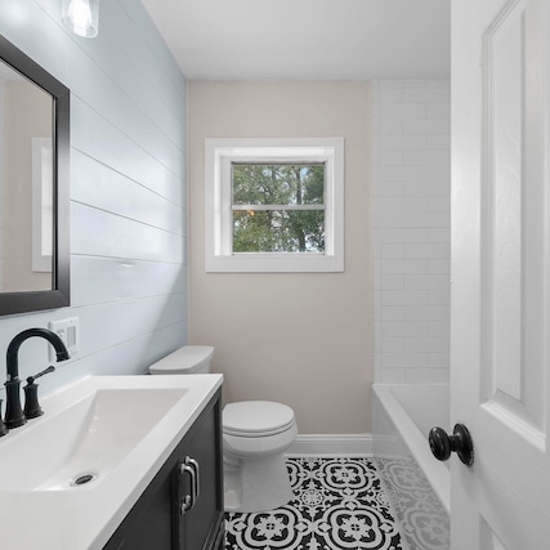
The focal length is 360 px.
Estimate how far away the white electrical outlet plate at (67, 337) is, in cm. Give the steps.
Endpoints: (55, 320), (55, 360)
Actual size ≈ 12.9 cm
Size in pixels = 360 - 320 = 40 px
Distance = focal length * actual size / size in pixels = 360 * 12.9 / 40 = 116.1 cm
